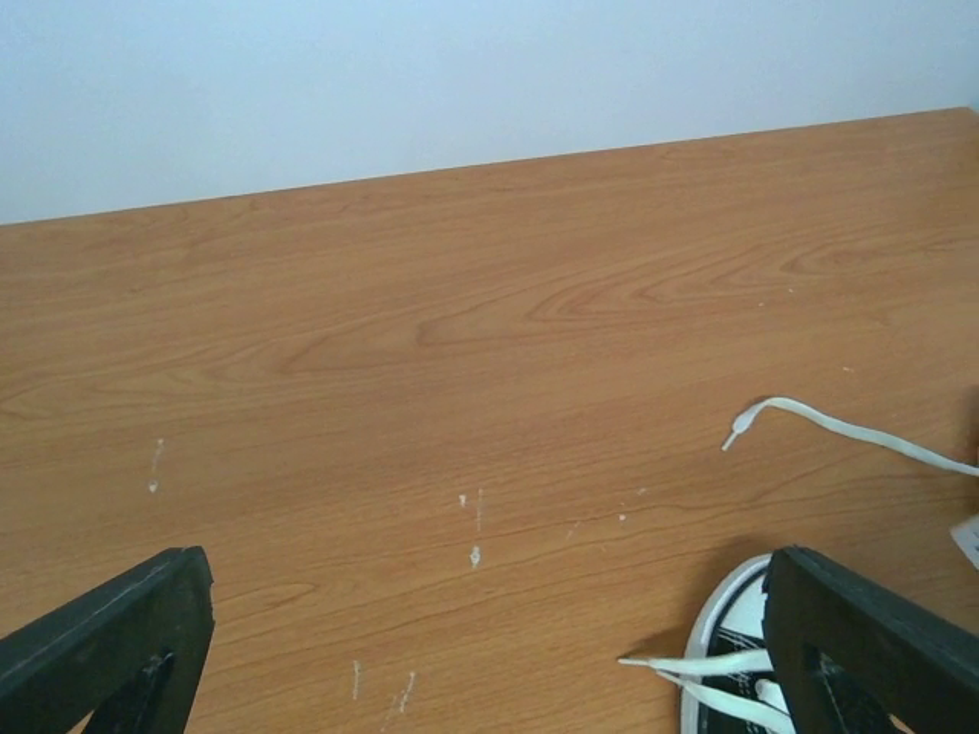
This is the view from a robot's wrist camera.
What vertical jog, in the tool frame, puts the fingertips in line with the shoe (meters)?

Jog 0.209 m down.

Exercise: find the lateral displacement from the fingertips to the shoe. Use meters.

Maybe 0.126 m to the right.

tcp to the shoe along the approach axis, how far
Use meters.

0.145 m more.

